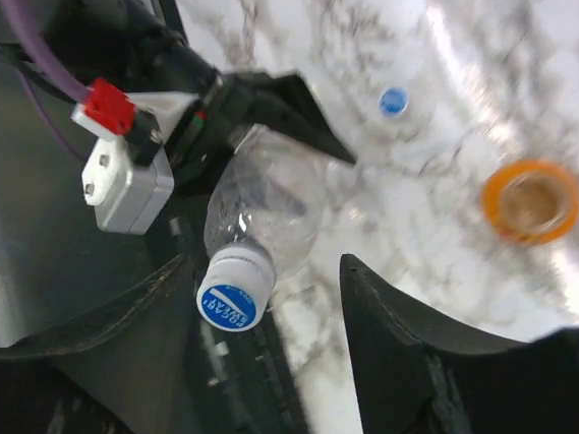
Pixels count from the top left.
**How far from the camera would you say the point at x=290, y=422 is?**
Approximately 0.458 m

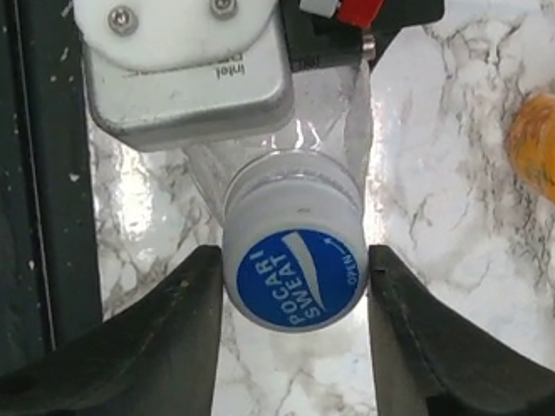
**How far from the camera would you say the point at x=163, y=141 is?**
Approximately 0.142 m

